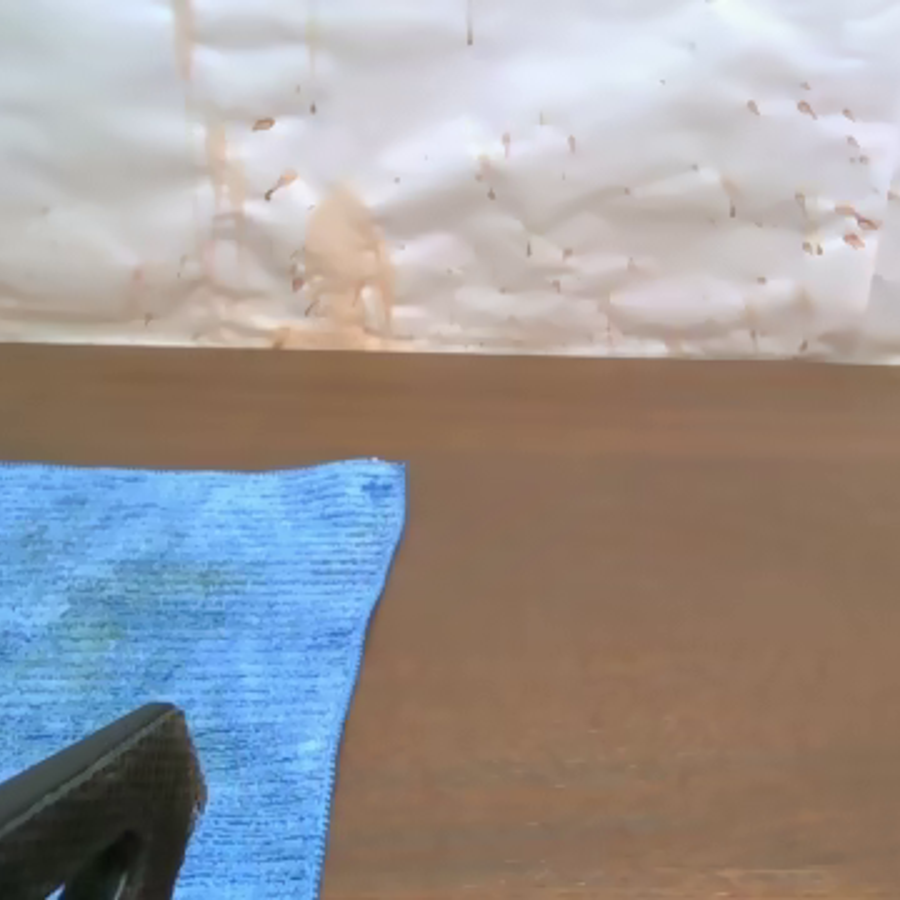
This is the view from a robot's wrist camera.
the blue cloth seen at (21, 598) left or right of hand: left
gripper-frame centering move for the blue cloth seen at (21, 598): 0.255 m to the left, then 0.141 m down
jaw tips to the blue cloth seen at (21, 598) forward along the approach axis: 0.201 m
